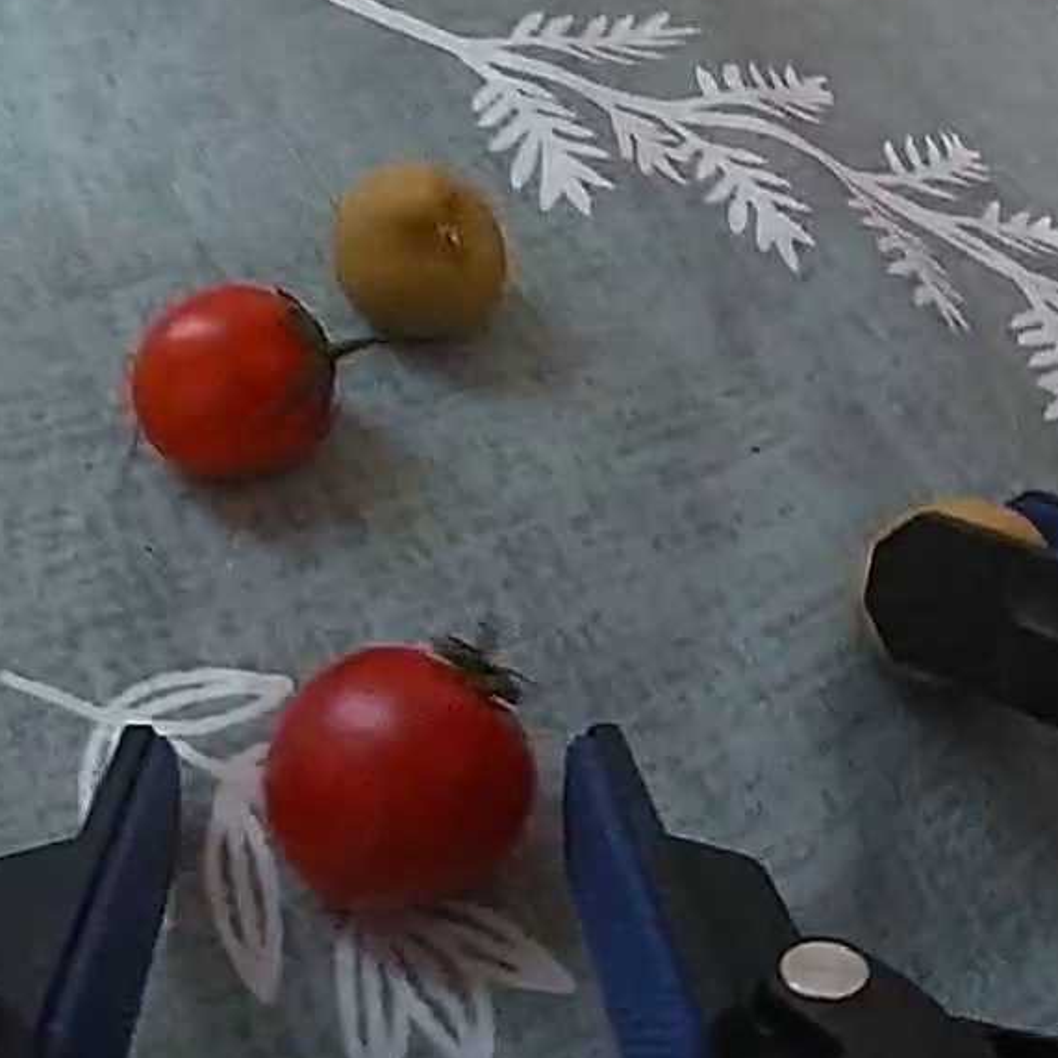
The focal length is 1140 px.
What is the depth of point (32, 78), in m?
0.22
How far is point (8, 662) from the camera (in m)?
0.14
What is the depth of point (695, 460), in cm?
16.6
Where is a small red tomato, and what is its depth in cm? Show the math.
Position in the image: (399, 777)
Endpoints: (263, 797), (528, 753)
Size in the image = sqrt((528 - 263)^2 + (797 - 753)^2) = 269 px
Actual size: about 2.8 cm
Depth = focal length * actual size / size in the image = 1140 * 2.8 / 269 = 11.9 cm
